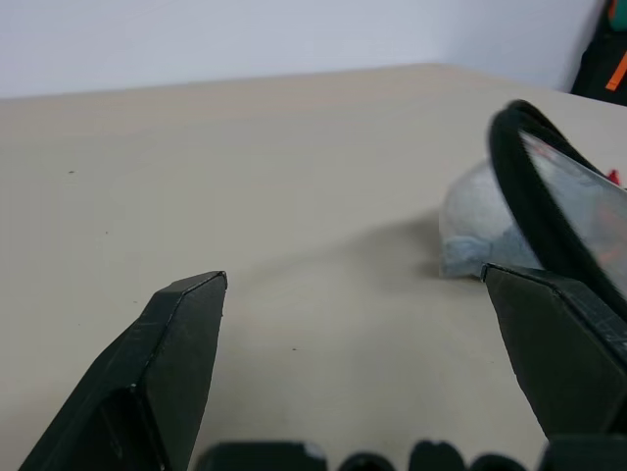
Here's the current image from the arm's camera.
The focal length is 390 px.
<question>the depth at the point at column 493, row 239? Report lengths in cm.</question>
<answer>16.7</answer>
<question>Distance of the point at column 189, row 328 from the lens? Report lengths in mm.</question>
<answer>77</answer>
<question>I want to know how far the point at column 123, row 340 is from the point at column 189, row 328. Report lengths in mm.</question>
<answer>14</answer>
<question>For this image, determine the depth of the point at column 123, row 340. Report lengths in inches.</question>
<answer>2.6</answer>
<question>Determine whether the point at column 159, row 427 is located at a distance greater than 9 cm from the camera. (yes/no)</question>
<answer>No.</answer>
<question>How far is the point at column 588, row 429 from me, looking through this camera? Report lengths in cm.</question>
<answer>6.5</answer>
